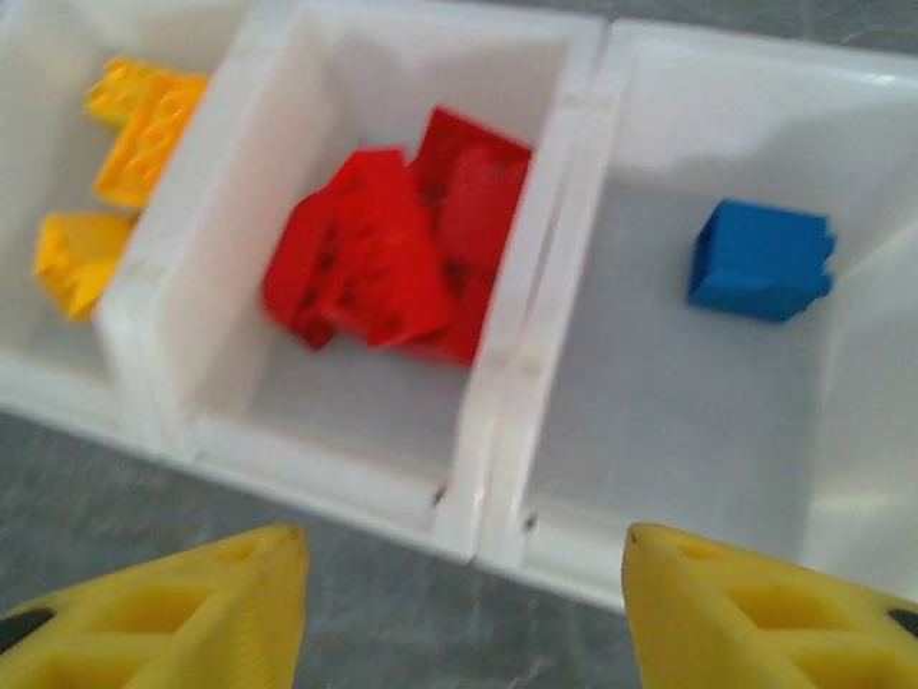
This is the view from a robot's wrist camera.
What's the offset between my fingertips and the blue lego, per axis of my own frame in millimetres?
107 right; 12 up; 126 forward
